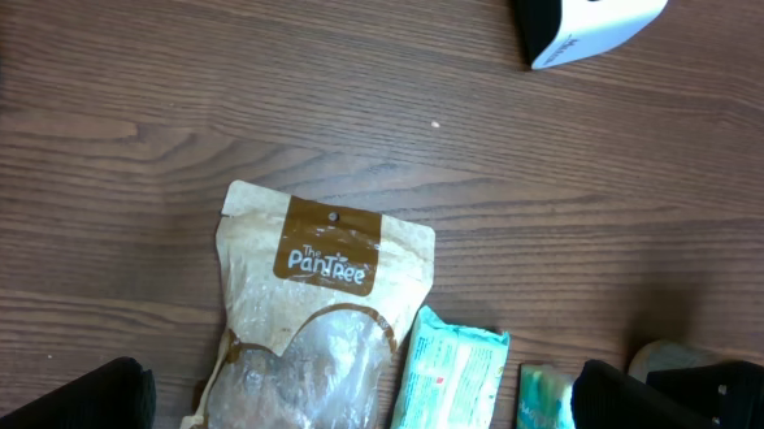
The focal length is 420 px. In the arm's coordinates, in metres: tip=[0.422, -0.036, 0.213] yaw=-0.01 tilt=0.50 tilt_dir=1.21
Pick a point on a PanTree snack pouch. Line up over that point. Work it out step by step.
PanTree snack pouch: pixel (329, 265)
Spot straight below the gripper: (295, 288)
Error right in the image ≈ 0.023 m
Error up in the image ≈ 0.015 m
Image right, in the arm's axes = (cos(yaw), sin(yaw)) = (cos(-0.01), sin(-0.01)) = (1.000, -0.010)
Image up, in the arm's axes = (-sin(yaw), cos(yaw)) = (0.010, 1.000)
Move = error right × image right + error up × image up = 0.023 × (1.000, -0.010) + 0.015 × (0.010, 1.000) = (0.023, 0.015) m
Goal = tip + move = (0.422, -0.036) + (0.023, 0.015) = (0.445, -0.021) m
Length of the move = √(0.023² + 0.015²) = 0.027 m
Already lined up (within 0.02 m)? 0.027 ≥ 0.02, so no
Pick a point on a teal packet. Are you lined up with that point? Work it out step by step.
Teal packet: pixel (456, 362)
Spot straight below the gripper: (295, 288)
Error right in the image ≈ 0.117 m
Error up in the image ≈ -0.055 m
Image right, in the arm's axes = (cos(yaw), sin(yaw)) = (cos(-0.01), sin(-0.01)) = (1.000, -0.010)
Image up, in the arm's axes = (-sin(yaw), cos(yaw)) = (0.010, 1.000)
Move = error right × image right + error up × image up = 0.117 × (1.000, -0.010) + (-0.055) × (0.010, 1.000) = (0.116, -0.056) m
Goal = tip + move = (0.422, -0.036) + (0.116, -0.056) = (0.538, -0.092) m
Length of the move = √(0.116² + (-0.056)²) = 0.129 m
Lined up (within 0.02 m)? 0.129 ≥ 0.02, so no
